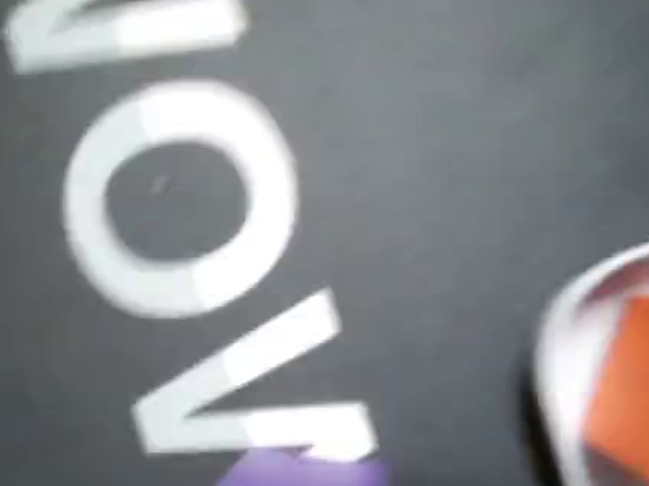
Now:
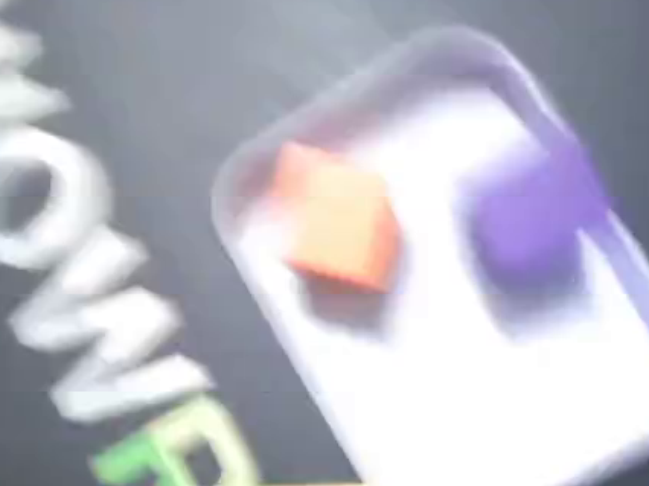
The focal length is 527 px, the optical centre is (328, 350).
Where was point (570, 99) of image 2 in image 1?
out of view
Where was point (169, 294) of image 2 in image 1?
[390, 420]
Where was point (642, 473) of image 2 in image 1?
out of view
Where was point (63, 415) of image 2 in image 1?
out of view
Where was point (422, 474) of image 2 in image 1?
out of view
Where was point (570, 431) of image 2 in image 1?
out of view
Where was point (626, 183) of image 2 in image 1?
out of view
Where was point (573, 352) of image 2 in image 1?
out of view
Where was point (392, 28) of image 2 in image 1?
out of view
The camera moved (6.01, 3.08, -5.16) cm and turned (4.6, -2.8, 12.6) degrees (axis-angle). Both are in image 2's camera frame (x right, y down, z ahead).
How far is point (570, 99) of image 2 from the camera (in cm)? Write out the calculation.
In image 1: out of view, so can't triangulate
Depth ~ 13.0 cm
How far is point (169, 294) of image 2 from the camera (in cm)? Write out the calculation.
In image 1: (390, 420)
Lens distortion: small
Corrected for the turn = (390, 420) rotated by (-4.6, 2.8, -12.6) degrees = (436, 445)
Disparity in x = 436 - 169 = 267 px
Pixels from centre = 436 - 328 = 108 px
Depth = (focal length * move right - pixels from centre * move ahead) / disparity = (527 * 6.01 - 108 * (-5.16)) / 267 = (3167.27 - (-557.28)) / 267 = 3724.55 / 267 = 13.9 cm
